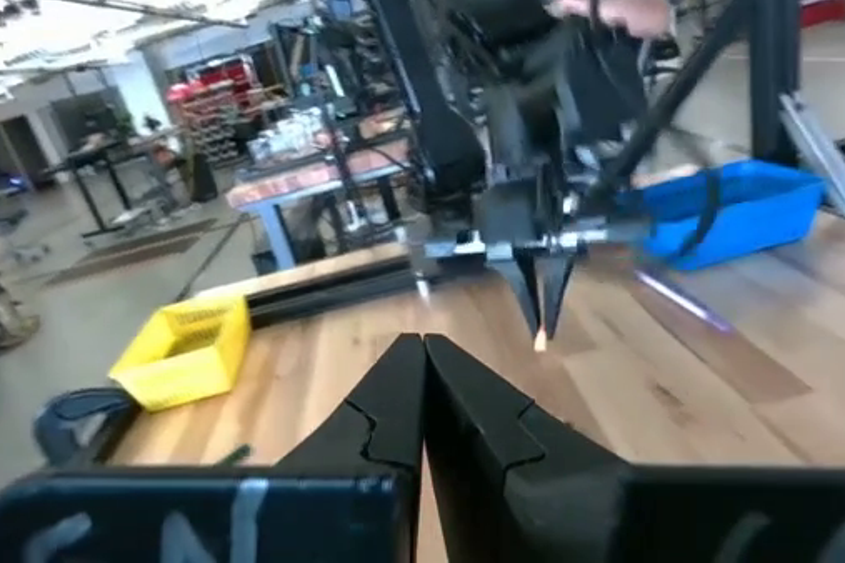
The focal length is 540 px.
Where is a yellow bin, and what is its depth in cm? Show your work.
Position in the image: (174, 368)
Edge pixels: (108, 373), (249, 334)
Span in pixels = √((249 - 108)² + (373 - 334)²) = 146 px
Real span ≈ 15.1 cm
Depth = focal length · real span / span in pixels = 540 · 15.1 / 146 = 55.8 cm
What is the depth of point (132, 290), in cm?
386.7
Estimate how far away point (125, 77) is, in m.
4.492
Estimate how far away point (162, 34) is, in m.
4.431
